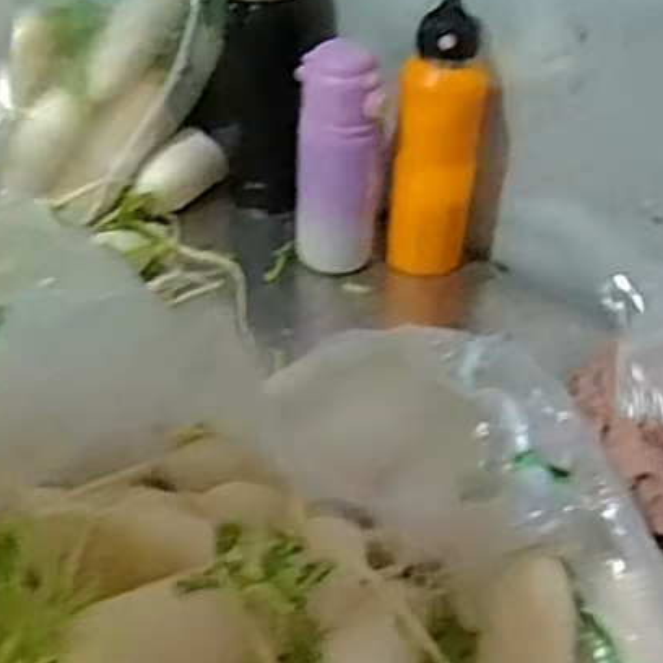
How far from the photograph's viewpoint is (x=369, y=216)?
927mm

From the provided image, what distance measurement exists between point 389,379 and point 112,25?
47.3 cm

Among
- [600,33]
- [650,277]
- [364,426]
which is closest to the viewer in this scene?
[364,426]

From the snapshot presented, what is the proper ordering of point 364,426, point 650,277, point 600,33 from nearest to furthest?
point 364,426 < point 600,33 < point 650,277

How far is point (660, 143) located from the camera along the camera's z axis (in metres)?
0.810

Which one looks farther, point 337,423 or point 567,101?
point 567,101

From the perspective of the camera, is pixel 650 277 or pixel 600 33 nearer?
pixel 600 33

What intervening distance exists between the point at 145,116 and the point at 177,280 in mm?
176

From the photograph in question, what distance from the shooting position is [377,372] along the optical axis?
672mm

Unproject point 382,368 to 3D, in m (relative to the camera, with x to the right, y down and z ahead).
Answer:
(0.035, 0.025, 0.679)

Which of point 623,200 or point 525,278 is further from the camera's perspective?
point 525,278

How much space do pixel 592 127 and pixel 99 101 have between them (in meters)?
0.450

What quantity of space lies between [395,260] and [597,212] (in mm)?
193

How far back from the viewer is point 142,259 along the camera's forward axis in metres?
0.925

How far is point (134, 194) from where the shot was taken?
96.5cm

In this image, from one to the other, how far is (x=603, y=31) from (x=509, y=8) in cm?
8.6

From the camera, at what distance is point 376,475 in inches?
25.13

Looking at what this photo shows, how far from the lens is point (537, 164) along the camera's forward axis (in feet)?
2.929

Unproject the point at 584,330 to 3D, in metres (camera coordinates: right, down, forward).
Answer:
(0.245, -0.001, 0.948)

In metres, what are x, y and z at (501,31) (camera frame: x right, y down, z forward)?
(0.147, -0.260, 0.841)

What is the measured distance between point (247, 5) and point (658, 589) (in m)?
0.605

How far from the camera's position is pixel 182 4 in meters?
0.946

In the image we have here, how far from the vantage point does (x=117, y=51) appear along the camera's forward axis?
925mm
